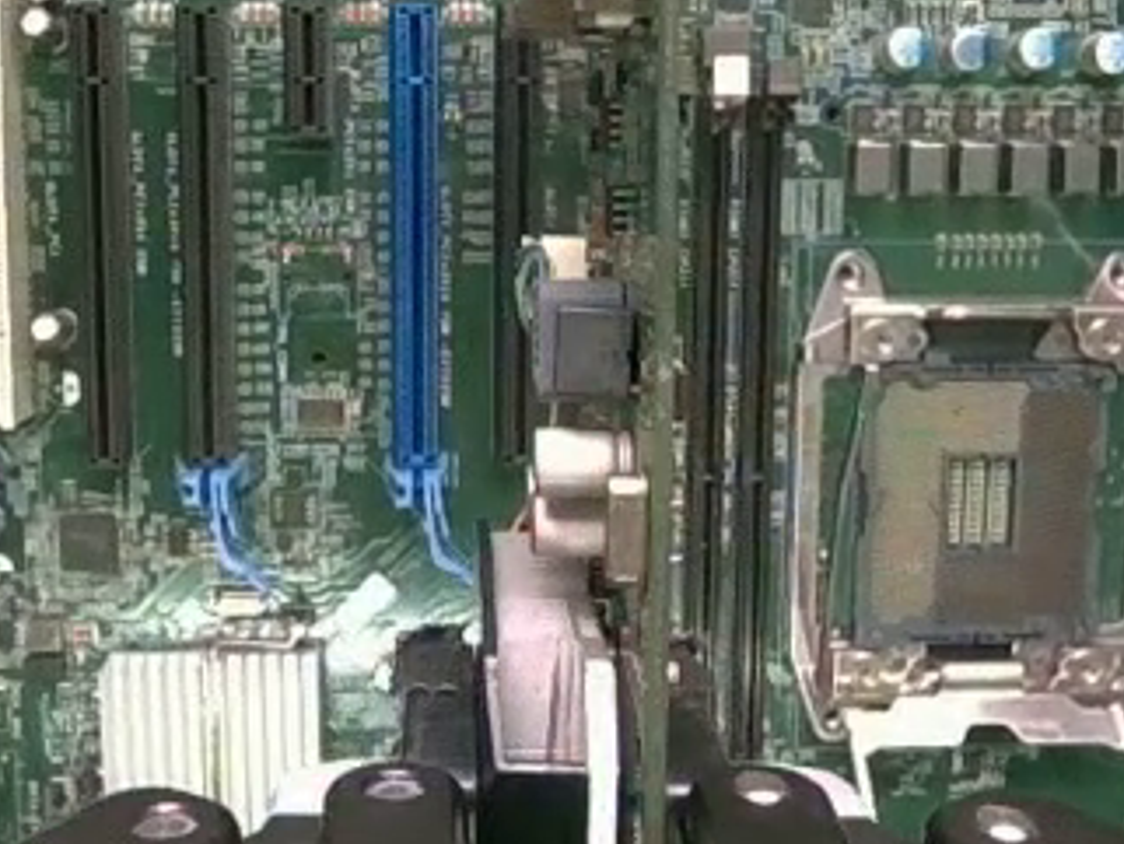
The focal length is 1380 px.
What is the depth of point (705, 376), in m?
0.278
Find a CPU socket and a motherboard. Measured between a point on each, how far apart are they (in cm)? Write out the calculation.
CPU socket: pixel (975, 439), depth ≈ 28.1 cm
Motherboard: pixel (236, 190), depth ≈ 27.3 cm
Gap in the image plane ≈ 15.8 cm
Depth gap = 28.1 - 27.3 = 0.8 cm
Distance = sqrt(gap in the image plane^2 + depth gap^2) = sqrt(15.8^2 + 0.8^2) = 15.8 cm
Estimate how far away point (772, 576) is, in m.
0.285
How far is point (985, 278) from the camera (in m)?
0.279
